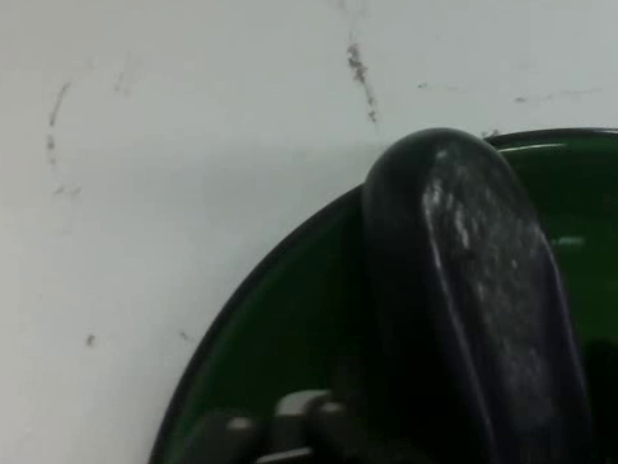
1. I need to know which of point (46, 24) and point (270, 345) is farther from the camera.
Point (46, 24)
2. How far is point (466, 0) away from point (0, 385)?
20.6 centimetres
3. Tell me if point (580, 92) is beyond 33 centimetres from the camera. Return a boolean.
False
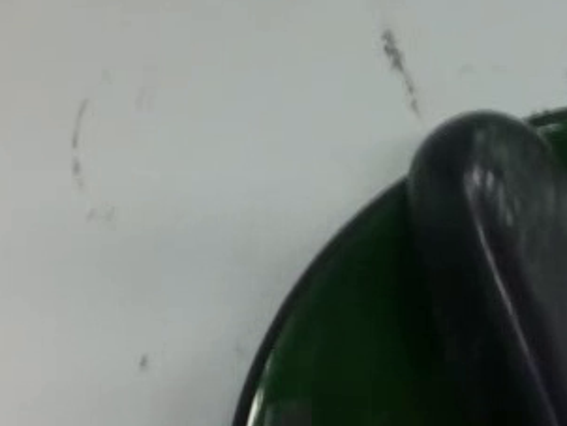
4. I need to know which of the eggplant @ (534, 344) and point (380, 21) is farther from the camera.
Point (380, 21)
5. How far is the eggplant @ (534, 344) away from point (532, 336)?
0.2 centimetres
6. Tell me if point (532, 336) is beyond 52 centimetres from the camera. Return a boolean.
False
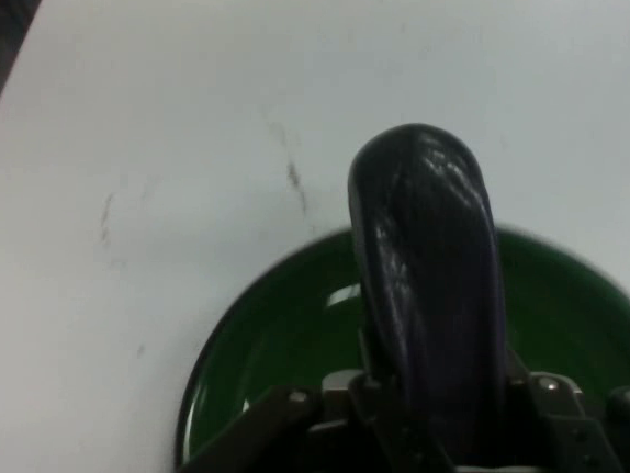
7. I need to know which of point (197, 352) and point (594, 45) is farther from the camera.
Point (594, 45)
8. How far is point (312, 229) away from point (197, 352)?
9.1 centimetres
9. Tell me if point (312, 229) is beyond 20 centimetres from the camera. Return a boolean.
True
